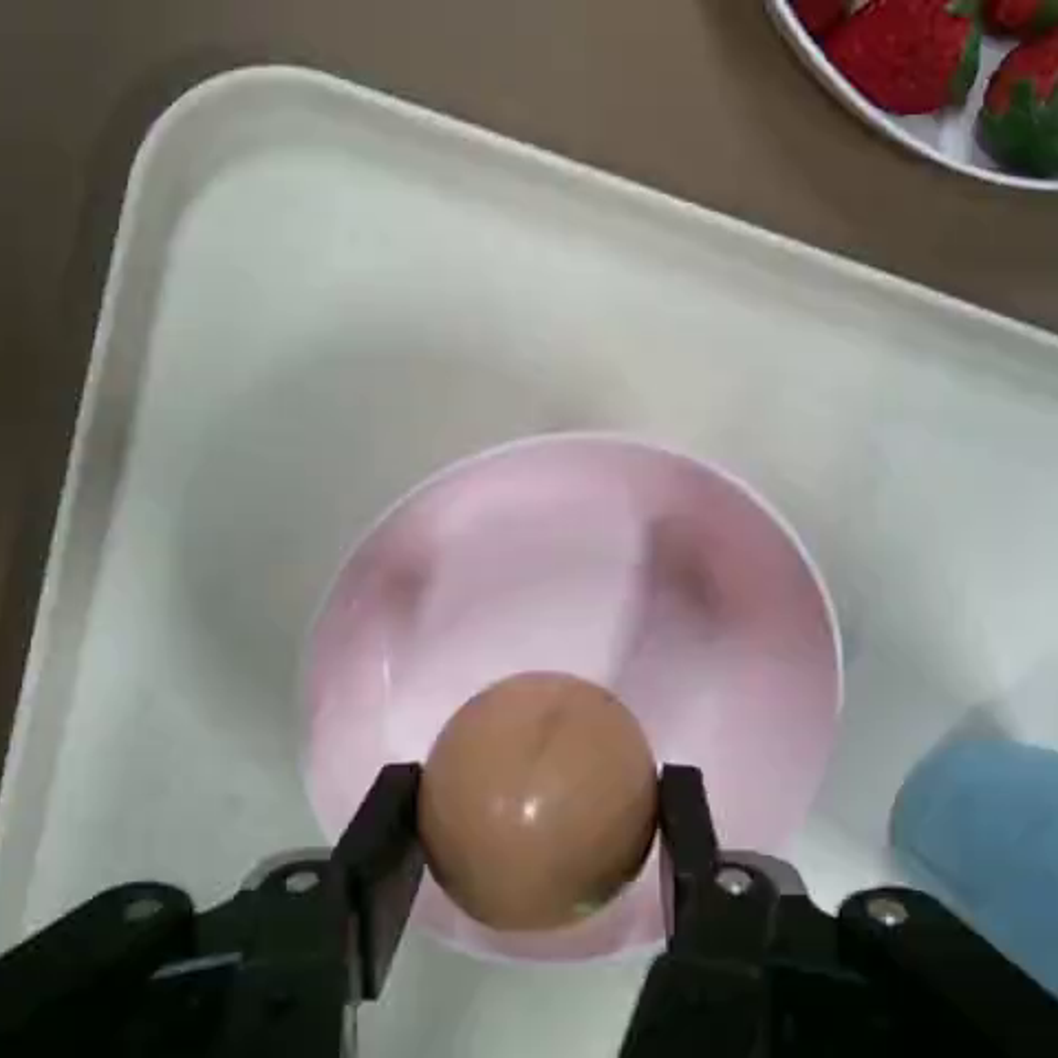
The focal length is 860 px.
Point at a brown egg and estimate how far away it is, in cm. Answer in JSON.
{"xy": [538, 772], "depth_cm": 13.2}
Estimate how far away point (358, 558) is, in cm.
19.7
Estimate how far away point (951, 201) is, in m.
0.23
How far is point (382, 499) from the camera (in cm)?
20.7
